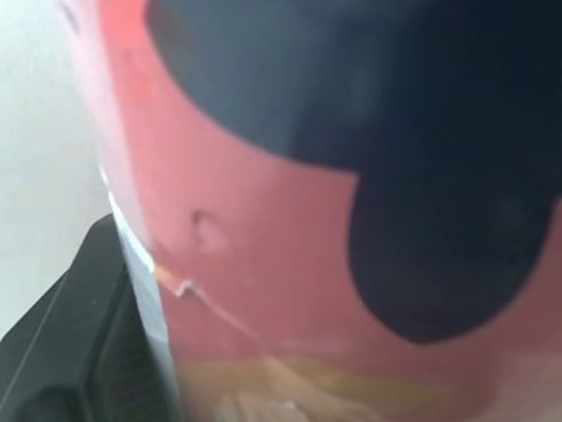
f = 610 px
- What's the camera depth reading for the point at <34, 339>, in cm? Tell me briefly.
- Roughly 6.3 cm from the viewpoint.
- Range to the point at <66, 399>, in cm? Tell me briefly.
- Roughly 6.0 cm from the viewpoint.
- Depth reading at the point at <68, 388>, in cm? Tell me briefly.
- Maybe 5.9 cm.
- Looking at this photo, is the point at <131, 65> farther from the camera than the point at <6, 82>? Return a boolean.
- false
- How far back from the lens is the point at <123, 324>, in cm? Tell me briefly.
- 6.4 cm.
